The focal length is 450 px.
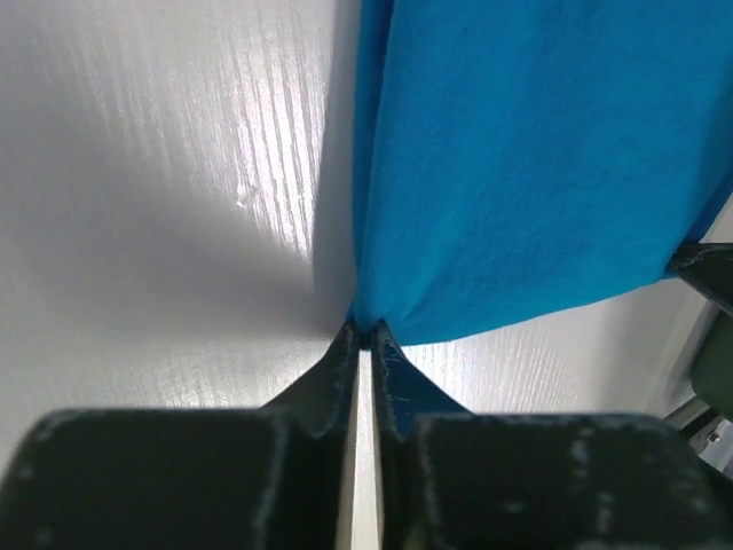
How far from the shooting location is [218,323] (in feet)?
0.41

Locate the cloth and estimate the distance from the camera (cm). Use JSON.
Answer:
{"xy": [527, 160], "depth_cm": 16.2}

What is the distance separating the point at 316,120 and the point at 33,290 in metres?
0.07

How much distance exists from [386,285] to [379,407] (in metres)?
0.07

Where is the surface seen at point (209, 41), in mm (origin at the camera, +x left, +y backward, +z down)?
(33, -95, -49)

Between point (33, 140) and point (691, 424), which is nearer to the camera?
point (33, 140)

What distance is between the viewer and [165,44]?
3.59 inches

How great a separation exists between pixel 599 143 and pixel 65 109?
17.5 cm

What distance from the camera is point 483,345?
19.9 centimetres

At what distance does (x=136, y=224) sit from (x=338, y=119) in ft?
0.18

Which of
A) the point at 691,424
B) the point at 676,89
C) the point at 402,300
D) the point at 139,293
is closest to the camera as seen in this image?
the point at 139,293

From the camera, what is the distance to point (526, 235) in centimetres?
17.5

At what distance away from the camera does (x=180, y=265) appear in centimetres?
11.2

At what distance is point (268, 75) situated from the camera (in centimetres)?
10.4

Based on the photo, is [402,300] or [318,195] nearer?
[318,195]

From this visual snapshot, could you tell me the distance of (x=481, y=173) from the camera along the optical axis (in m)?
0.15

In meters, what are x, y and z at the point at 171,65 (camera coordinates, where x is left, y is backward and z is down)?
(0.040, -0.093, -0.043)

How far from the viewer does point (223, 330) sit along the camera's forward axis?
5.01 inches
